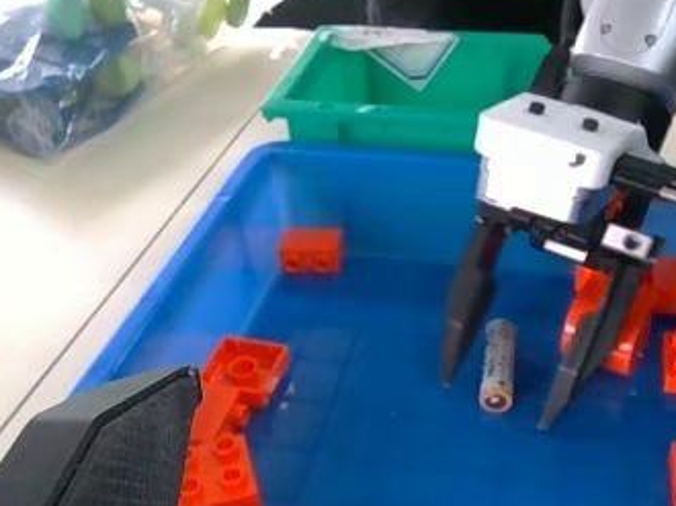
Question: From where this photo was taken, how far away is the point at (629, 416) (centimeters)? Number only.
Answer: 31

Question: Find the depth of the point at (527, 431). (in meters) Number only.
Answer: 0.31

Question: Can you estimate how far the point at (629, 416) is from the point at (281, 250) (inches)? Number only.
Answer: 7

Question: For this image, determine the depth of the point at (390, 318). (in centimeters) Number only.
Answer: 37

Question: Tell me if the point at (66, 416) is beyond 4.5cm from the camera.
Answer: yes

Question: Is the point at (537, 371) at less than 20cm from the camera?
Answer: no

